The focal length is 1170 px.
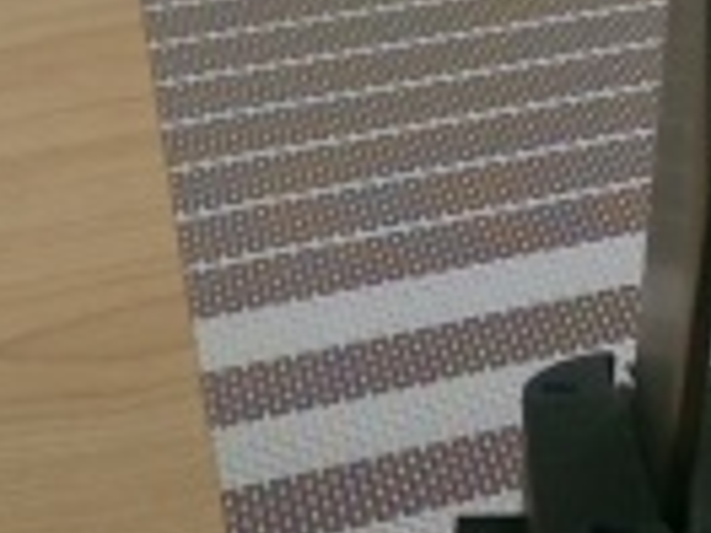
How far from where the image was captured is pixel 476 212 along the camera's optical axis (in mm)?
210

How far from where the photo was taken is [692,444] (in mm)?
83

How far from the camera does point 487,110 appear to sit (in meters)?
0.228

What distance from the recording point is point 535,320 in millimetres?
192

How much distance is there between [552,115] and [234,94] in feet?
0.203

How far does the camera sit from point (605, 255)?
0.200m

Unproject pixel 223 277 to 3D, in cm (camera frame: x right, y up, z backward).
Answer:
(-2.2, -0.2, -20.4)

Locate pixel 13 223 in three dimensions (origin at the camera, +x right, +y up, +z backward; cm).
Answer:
(-5.9, 0.7, -21.7)

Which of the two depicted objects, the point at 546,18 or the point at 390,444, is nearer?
the point at 390,444

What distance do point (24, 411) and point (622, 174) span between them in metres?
0.111

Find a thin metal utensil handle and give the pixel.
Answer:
[702,88]

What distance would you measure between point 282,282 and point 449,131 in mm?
47

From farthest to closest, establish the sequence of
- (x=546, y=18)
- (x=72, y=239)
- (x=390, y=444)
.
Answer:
(x=546, y=18) → (x=72, y=239) → (x=390, y=444)

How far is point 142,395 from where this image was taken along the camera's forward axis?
0.188 metres

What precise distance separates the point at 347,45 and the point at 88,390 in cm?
9.3

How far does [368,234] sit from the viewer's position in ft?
0.683

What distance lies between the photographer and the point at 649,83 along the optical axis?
0.231 meters
